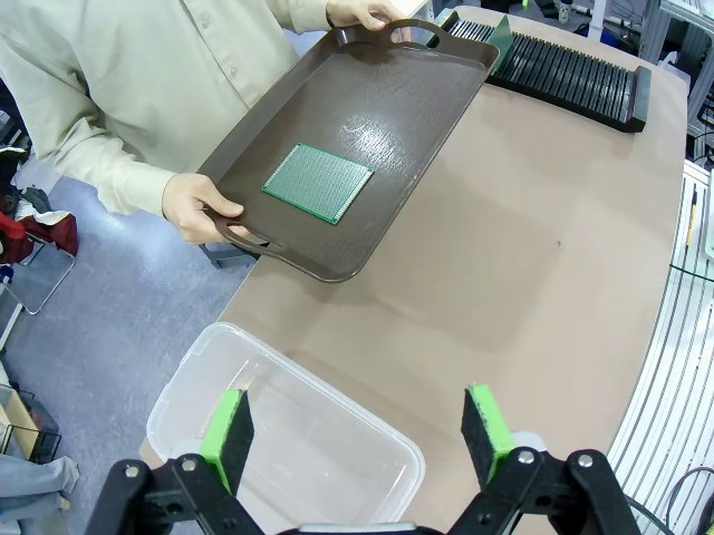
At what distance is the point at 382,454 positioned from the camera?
0.485 meters

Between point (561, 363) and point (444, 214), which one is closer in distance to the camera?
point (561, 363)

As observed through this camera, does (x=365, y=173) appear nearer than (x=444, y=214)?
Yes

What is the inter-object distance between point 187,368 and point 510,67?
2.509 feet

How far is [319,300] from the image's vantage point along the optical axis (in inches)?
23.26

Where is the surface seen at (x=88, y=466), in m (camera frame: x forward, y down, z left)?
(1.428, 0.900, 1.249)

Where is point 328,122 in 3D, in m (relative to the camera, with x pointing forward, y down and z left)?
(0.516, -0.203, 0.038)

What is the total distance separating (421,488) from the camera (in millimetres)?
456

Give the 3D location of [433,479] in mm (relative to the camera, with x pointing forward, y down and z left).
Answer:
(458, 261, -96)

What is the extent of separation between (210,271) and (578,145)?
5.005ft

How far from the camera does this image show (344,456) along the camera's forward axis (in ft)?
1.622

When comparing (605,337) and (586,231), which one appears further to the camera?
(586,231)

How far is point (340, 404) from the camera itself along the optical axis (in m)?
0.427

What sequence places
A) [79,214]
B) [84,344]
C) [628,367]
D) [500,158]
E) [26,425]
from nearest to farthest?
[628,367] < [500,158] < [26,425] < [84,344] < [79,214]

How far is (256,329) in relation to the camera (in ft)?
1.949

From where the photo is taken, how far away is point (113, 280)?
5.978 ft

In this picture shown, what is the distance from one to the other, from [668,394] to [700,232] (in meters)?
0.344

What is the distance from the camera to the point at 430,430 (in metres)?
0.485

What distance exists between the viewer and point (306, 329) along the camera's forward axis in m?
0.576

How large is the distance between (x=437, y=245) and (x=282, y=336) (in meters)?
0.264

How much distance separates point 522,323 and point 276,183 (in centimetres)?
37.5

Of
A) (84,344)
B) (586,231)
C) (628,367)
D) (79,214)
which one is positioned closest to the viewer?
(628,367)

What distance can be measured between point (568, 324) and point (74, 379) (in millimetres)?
2109
